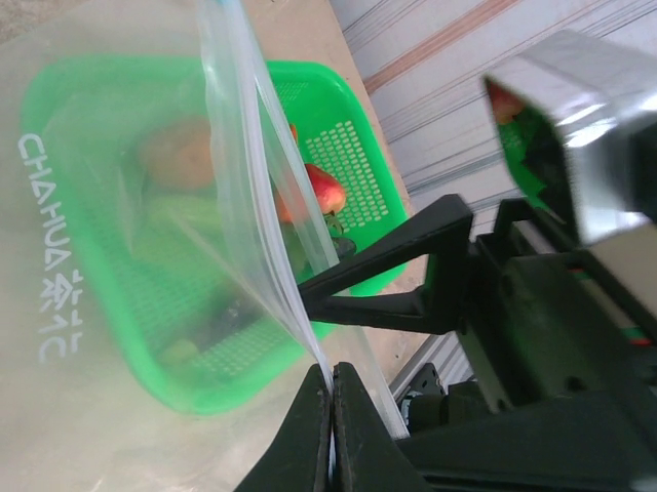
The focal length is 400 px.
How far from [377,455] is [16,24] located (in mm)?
437

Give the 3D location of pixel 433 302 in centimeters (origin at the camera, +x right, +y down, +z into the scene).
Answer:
(4.5, 2.5, 16.5)

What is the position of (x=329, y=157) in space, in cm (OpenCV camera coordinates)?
(0.6, -11.5, 53.5)

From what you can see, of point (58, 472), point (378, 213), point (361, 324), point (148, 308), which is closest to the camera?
point (361, 324)

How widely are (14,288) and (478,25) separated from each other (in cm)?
71.5

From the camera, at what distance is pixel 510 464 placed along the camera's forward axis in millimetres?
86

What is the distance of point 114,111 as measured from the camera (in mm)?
350

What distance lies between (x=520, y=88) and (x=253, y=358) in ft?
0.927

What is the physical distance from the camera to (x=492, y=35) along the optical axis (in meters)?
0.642

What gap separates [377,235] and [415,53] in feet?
1.302

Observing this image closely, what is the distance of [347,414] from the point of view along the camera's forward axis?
7.1 centimetres

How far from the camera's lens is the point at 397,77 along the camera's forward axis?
29.64 inches

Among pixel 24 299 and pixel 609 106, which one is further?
pixel 24 299

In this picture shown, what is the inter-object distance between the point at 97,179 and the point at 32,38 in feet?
0.433

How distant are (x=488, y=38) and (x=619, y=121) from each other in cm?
68.2

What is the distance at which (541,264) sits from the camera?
0.423 feet

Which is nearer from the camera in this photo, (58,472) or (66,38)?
(58,472)

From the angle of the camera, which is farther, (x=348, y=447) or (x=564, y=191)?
(x=564, y=191)

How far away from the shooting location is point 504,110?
0.353 feet

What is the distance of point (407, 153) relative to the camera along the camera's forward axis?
789mm

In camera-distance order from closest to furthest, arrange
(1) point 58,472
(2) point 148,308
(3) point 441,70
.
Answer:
(1) point 58,472 < (2) point 148,308 < (3) point 441,70

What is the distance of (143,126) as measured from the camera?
37.0 cm

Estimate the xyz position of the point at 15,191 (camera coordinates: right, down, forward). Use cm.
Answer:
(-23.5, -4.0, 30.2)
